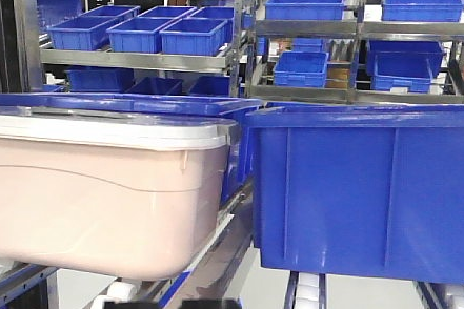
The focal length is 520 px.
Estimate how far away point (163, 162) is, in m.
0.449
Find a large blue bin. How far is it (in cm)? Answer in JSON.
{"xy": [370, 189], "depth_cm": 51.1}
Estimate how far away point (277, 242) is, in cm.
55.4
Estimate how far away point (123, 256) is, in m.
0.488
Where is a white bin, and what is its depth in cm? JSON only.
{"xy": [76, 196], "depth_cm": 48.6}
